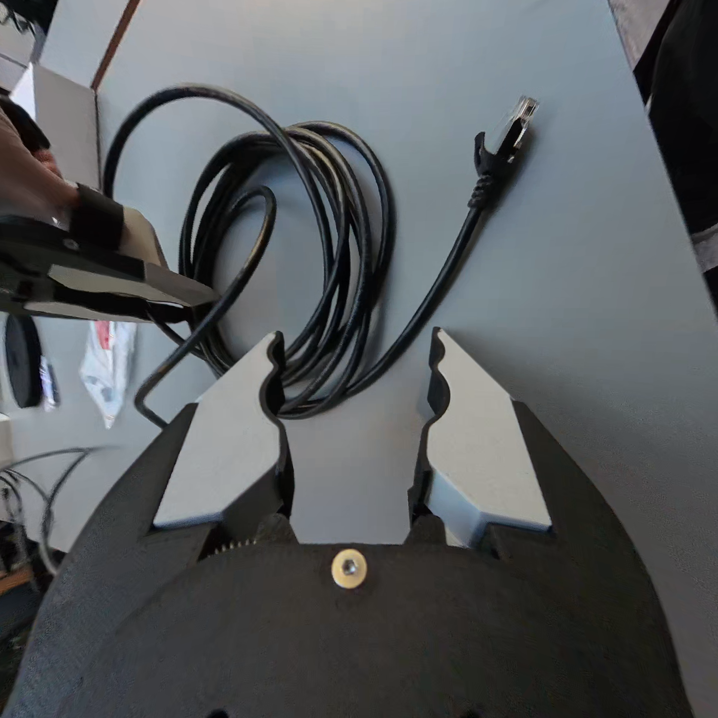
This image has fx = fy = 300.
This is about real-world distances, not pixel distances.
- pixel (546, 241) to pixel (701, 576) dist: 5.3 in
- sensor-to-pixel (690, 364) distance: 4.1 in
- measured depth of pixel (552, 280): 4.9 in
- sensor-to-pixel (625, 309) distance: 4.5 in
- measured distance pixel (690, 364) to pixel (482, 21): 6.5 in
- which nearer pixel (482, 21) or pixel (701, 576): pixel (701, 576)
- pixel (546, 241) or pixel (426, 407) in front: pixel (546, 241)
